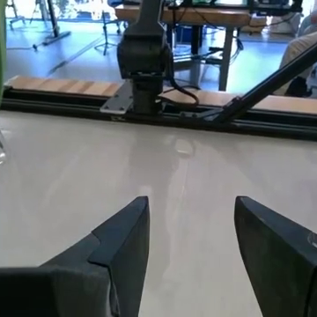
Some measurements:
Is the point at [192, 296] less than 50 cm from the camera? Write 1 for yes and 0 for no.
1

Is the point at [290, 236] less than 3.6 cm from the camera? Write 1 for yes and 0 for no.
0

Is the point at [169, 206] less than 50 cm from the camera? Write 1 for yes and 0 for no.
1

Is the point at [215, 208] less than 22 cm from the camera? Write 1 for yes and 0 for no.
0

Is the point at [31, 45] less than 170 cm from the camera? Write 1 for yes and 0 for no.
0

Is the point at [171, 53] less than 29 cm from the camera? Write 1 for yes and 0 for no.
0

